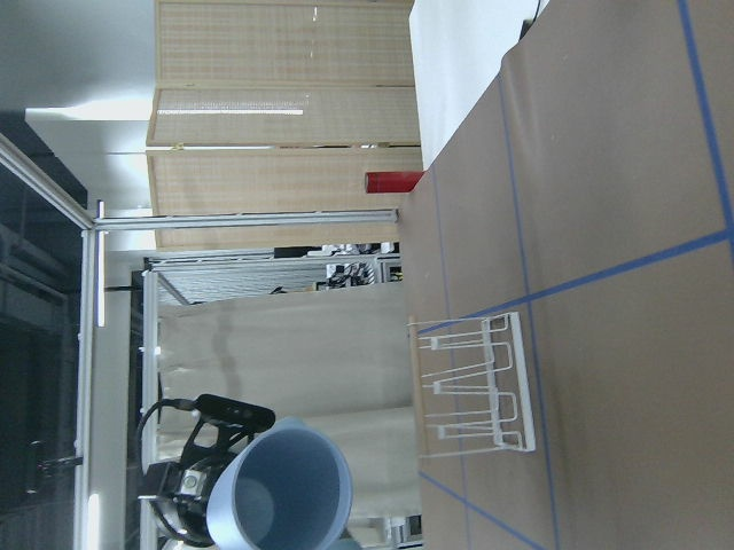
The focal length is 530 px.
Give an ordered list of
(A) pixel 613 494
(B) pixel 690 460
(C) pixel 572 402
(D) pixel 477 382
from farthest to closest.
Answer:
(D) pixel 477 382
(C) pixel 572 402
(A) pixel 613 494
(B) pixel 690 460

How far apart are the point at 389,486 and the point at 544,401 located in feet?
4.246

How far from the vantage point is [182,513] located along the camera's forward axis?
48.7 cm

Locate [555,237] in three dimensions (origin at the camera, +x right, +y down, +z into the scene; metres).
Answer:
(0.277, -0.052, 0.778)

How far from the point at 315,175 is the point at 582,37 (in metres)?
1.387

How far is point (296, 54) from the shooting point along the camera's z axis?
2.065 meters

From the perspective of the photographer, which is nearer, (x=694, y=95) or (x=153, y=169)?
(x=694, y=95)

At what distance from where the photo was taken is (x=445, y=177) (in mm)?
1229

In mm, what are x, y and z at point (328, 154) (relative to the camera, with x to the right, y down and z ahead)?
(-146, -450, 2000)

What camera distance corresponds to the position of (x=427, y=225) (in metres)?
1.388

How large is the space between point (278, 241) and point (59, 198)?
90.4 centimetres

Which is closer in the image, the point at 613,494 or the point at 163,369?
the point at 613,494

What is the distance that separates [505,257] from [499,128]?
229mm

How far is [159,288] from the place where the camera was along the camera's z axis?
2.229 meters

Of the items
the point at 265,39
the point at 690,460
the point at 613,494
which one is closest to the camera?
the point at 690,460

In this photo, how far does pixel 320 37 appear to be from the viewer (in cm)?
208.6

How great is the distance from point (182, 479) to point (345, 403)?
5.228 ft

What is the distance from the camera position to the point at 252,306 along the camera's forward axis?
208.6 cm

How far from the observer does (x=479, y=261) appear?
106.1 cm

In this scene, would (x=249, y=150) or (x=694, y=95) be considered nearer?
(x=694, y=95)

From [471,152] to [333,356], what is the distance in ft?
3.980

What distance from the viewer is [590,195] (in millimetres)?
690

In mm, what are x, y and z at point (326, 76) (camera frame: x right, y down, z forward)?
(-160, -771, 2069)
